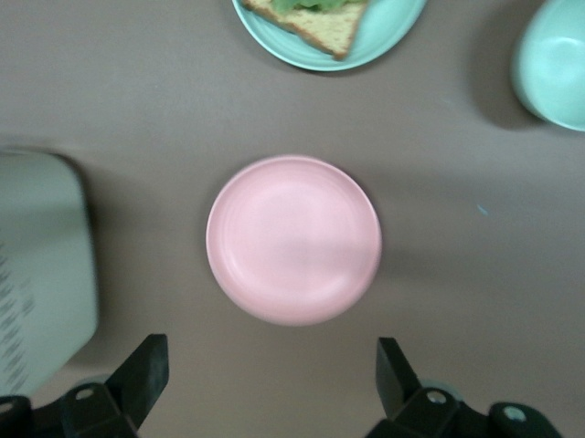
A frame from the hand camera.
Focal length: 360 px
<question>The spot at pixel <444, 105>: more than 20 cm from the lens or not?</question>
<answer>Yep.</answer>
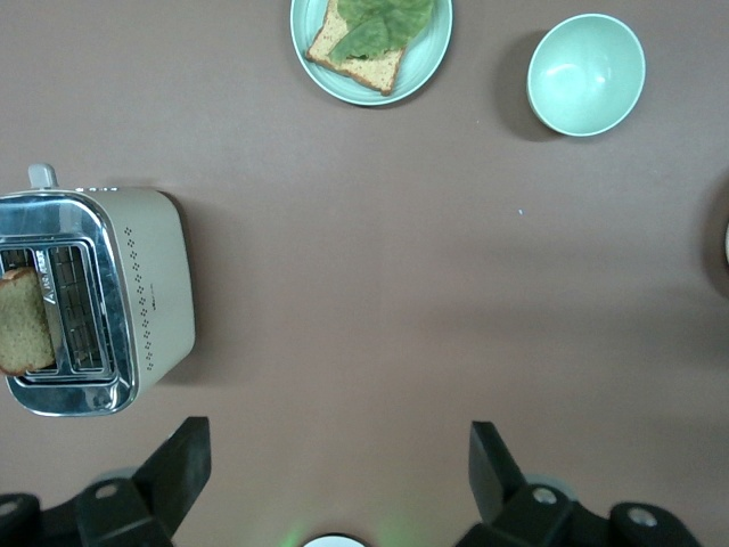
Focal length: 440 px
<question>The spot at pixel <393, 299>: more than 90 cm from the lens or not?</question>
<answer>Nope.</answer>
